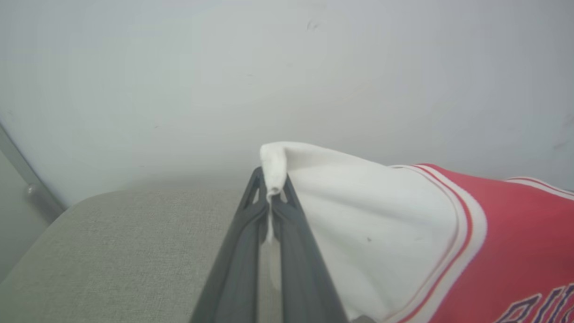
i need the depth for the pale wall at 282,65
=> ~42.8 cm
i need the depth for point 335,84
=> ~45.6 cm
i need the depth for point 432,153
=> ~57.5 cm
